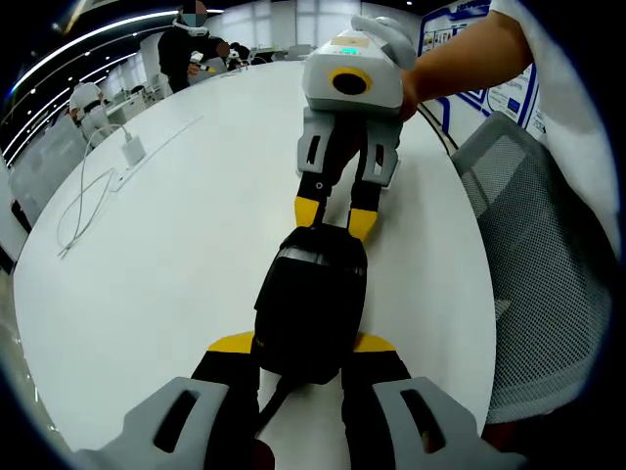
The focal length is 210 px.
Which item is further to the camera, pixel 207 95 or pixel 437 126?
pixel 437 126

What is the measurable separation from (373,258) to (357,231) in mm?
40

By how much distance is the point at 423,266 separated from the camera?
18.0cm

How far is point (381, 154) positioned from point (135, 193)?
13.92 inches

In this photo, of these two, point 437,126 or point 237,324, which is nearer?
point 237,324

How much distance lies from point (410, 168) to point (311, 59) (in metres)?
0.236

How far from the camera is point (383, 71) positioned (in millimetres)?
97

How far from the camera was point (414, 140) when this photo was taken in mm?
344

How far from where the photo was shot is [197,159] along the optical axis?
289 mm

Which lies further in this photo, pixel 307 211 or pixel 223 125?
pixel 223 125

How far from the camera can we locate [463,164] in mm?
300

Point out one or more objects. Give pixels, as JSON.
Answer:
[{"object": "grey mesh chair", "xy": [537, 245]}]

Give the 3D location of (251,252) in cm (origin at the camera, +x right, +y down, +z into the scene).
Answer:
(-5.2, 1.3, 18.8)

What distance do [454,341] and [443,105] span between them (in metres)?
3.569

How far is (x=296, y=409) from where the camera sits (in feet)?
0.355

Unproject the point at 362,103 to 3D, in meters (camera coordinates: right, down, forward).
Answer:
(0.040, -0.097, 0.123)

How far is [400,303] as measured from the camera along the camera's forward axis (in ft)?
0.523

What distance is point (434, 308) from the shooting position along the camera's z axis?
15.4 centimetres
